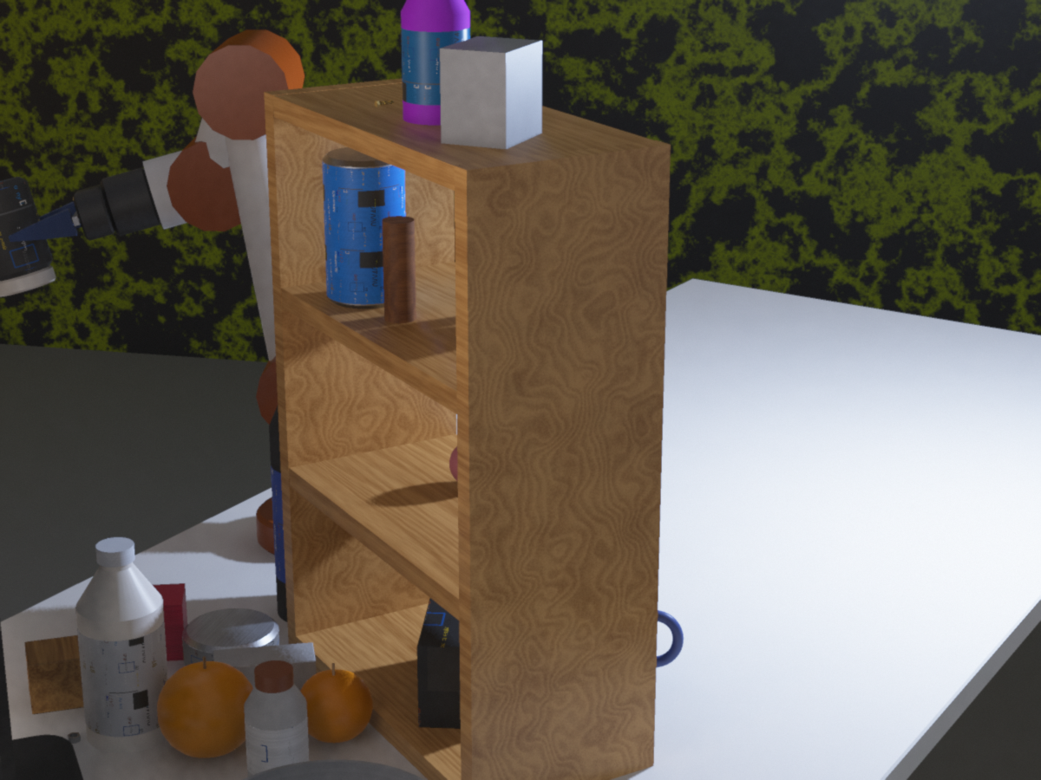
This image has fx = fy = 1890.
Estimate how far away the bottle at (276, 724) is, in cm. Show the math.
Physical span ~ 8.2 cm
Endpoints: (273, 660), (278, 766)
Apparent span = sqrt((278 - 273)**2 + (766 - 660)**2) = 106 px
Depth = focal length * physical span / apparent span = 1890 * 8.2 / 106 = 146.2 cm
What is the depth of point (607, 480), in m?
1.409
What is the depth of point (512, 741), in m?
1.434
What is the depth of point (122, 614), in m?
1.499
